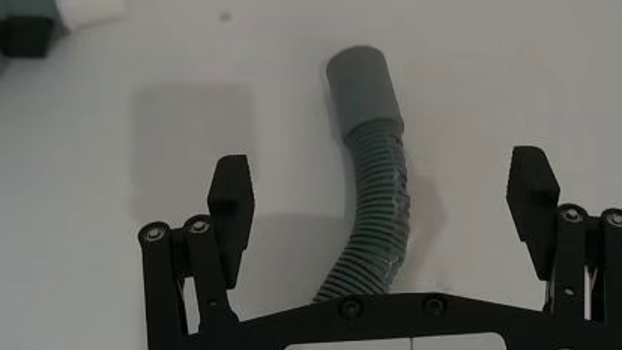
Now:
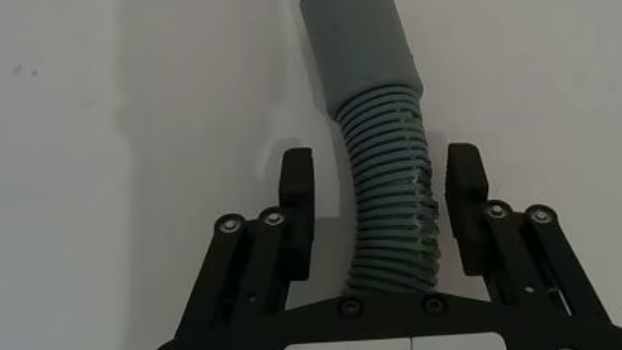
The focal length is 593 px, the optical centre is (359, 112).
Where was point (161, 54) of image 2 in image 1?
[230, 97]
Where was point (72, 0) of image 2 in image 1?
[174, 59]
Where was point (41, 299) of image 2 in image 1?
hidden
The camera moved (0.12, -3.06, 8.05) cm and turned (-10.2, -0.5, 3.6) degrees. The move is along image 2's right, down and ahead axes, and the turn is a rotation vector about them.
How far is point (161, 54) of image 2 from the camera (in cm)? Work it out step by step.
In image 1: (230, 97)
Lens distortion: small
Without the rotation = (230, 97) rotated by (10.2, 0.5, -3.6) degrees = (229, -2)
Disparity in x = 229 - 161 = 68 px
Pixels from centre = 229 - 359 = -130 px
Depth = (focal length * move right - pixels from centre * move ahead) / disparity = (593 * 0.12 - (-130) * 8.05) / 68 = (71.16 - (-1046.5)) / 68 = 1117.66 / 68 = 16.4 cm
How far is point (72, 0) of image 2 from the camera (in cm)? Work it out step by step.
In image 1: (174, 59)
Lens distortion: small
Without the rotation = (174, 59) rotated by (10.2, 0.5, -3.6) degrees = (168, -38)
Disparity in x = 168 - 72 = 96 px
Pixels from centre = 168 - 359 = -191 px
Depth = (focal length * move right - pixels from centre * move ahead) / disparity = (593 * 0.12 - (-191) * 8.05) / 96 = (71.16 - (-1537.55)) / 96 = 1608.71 / 96 = 16.8 cm
